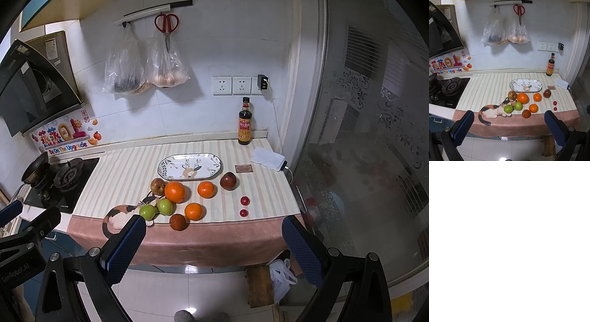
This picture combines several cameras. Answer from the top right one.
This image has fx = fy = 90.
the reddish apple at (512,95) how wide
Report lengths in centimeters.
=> 6.5 centimeters.
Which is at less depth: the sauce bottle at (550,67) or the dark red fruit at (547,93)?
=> The dark red fruit.
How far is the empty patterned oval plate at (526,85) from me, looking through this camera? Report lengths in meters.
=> 0.734 meters.
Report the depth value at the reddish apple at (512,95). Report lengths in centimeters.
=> 60.8 centimeters.
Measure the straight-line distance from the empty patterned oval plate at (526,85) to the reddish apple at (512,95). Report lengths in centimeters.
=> 18.9 centimeters.
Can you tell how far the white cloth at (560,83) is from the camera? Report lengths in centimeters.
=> 71.3 centimeters.
